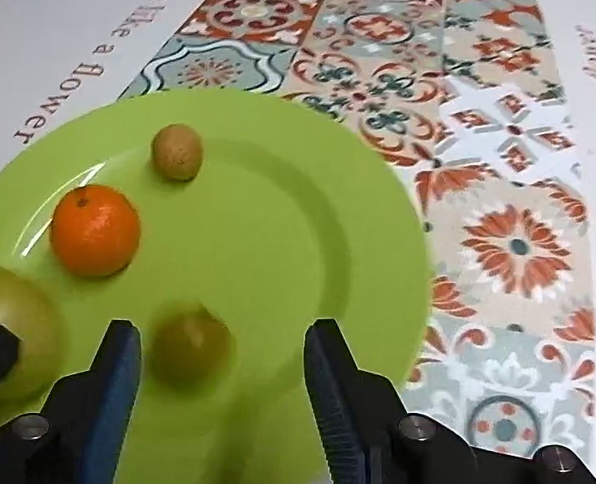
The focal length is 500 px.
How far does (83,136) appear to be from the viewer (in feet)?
0.817

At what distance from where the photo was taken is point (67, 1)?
405mm

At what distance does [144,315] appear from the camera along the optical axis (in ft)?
0.665

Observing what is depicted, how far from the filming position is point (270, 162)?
0.247m

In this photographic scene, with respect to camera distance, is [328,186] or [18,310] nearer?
[18,310]

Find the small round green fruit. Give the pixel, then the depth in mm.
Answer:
(190, 343), 169 mm

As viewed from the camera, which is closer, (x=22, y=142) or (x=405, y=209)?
(x=405, y=209)

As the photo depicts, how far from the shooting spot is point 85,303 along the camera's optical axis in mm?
204

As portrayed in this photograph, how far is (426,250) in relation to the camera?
7.96 inches

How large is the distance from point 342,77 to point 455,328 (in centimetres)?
18.1

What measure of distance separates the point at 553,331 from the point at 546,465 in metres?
0.146

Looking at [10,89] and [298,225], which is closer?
[298,225]

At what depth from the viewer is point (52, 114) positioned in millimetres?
295

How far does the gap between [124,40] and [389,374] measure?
31.7 centimetres

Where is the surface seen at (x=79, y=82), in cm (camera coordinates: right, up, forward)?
(-15.3, 11.2, 31.5)

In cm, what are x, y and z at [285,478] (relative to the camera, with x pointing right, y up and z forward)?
(-0.2, -7.7, 15.0)

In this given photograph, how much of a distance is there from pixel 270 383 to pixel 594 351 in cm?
14.7

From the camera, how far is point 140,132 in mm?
255
